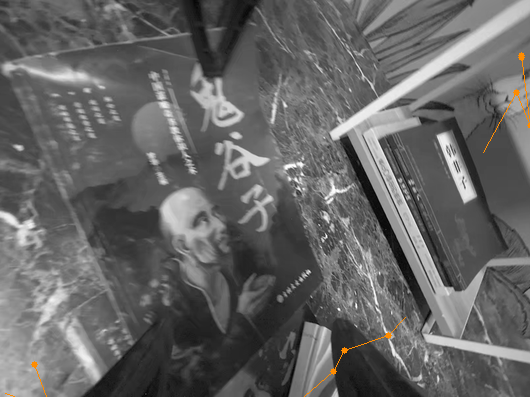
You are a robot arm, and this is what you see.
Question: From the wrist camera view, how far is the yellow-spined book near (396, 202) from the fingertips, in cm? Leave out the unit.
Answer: 26.7

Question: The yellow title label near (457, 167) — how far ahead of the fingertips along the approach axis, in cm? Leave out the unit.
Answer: 22.8

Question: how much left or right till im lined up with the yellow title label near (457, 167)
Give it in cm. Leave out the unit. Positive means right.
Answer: +28.5

